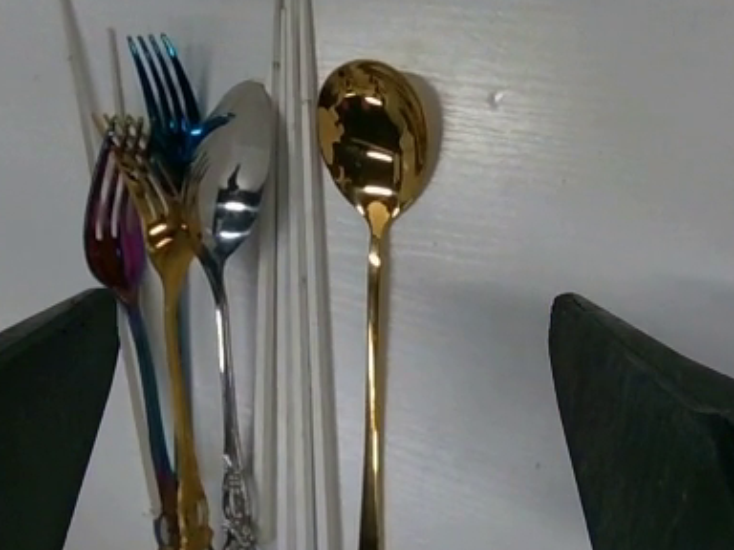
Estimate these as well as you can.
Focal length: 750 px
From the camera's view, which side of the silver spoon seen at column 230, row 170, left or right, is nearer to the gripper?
Right.
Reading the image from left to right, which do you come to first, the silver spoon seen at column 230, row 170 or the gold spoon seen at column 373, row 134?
The silver spoon.
